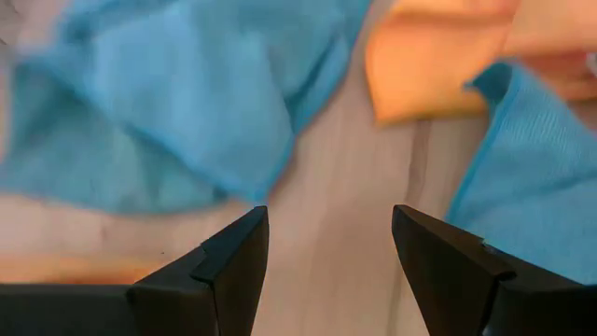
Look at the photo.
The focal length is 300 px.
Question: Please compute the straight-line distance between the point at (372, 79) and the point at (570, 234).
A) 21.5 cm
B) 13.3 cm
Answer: B

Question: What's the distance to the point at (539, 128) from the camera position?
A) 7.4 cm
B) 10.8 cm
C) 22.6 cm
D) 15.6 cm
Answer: D

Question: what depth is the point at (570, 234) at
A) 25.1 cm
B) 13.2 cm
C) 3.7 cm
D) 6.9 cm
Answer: B

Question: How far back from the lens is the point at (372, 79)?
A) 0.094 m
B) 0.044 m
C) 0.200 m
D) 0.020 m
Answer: C

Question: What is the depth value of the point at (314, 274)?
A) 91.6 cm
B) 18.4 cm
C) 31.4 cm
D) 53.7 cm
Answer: B

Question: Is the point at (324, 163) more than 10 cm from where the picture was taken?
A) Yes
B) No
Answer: A

